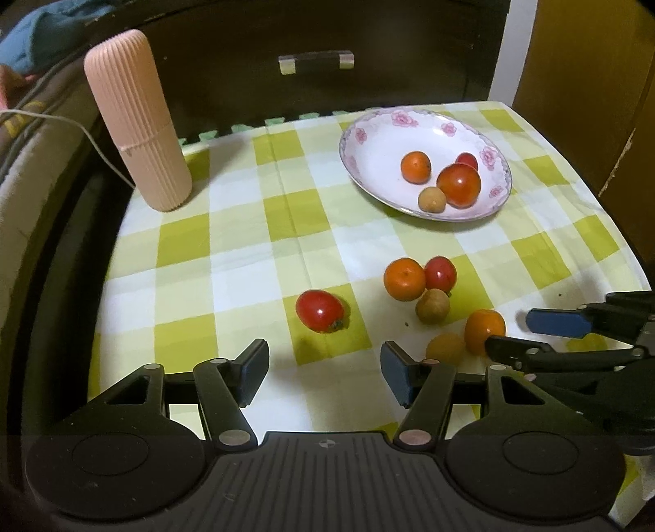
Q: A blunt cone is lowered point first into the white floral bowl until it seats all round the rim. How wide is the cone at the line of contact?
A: 170 mm
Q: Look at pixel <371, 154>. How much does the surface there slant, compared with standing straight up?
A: 73°
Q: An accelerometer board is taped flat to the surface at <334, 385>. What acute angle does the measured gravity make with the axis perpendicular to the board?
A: 0°
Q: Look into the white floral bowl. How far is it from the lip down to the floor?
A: 29 mm
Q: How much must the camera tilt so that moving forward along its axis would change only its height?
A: 33°
